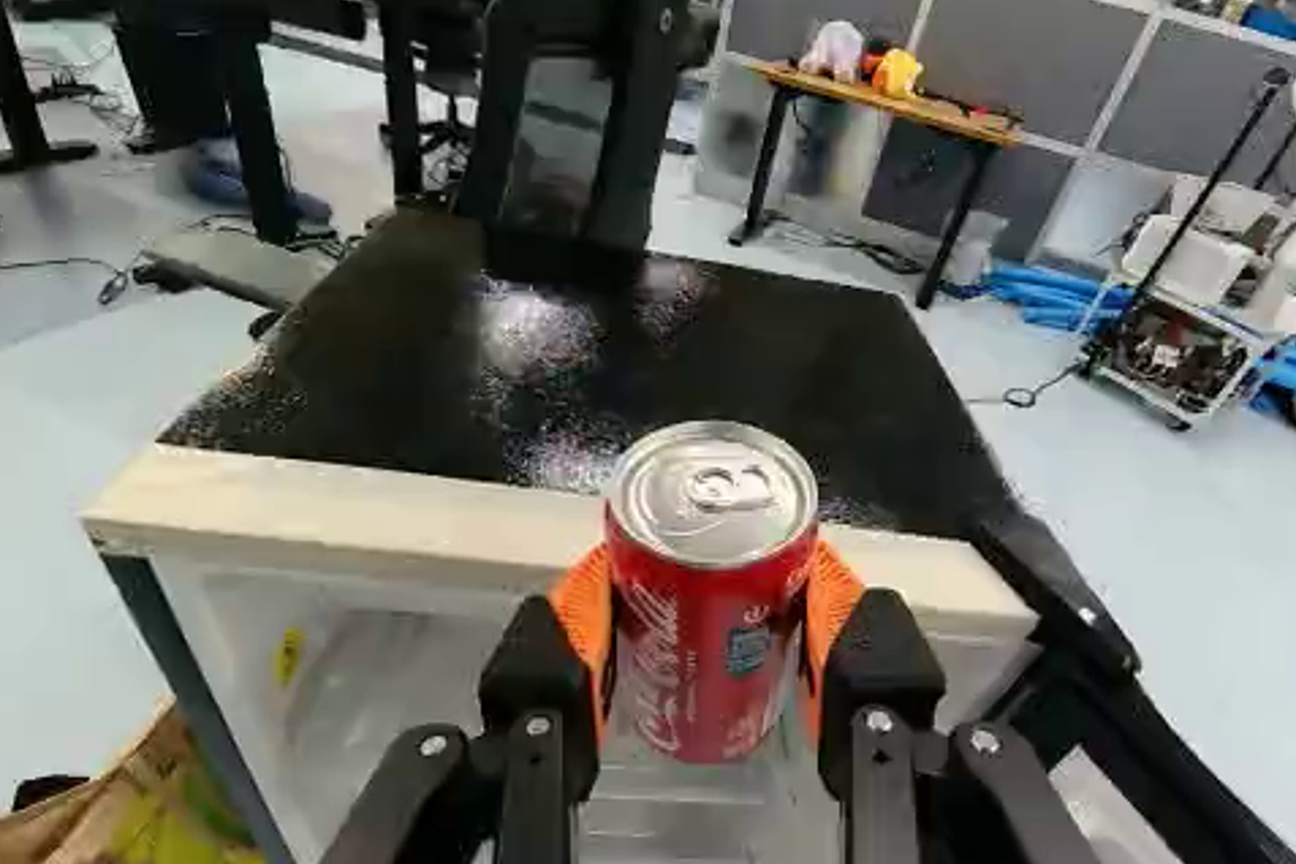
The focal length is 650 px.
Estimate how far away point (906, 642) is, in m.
0.143
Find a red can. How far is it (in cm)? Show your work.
Position in the image: (710, 506)
Endpoints: (618, 592), (800, 592)
Size in pixels = 800 - 618 = 182 px
Real size ~ 4.8 cm
Depth = focal length * real size / size in pixels = 650 * 4.8 / 182 = 17.1 cm
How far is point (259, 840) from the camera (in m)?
0.455
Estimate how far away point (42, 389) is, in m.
1.395
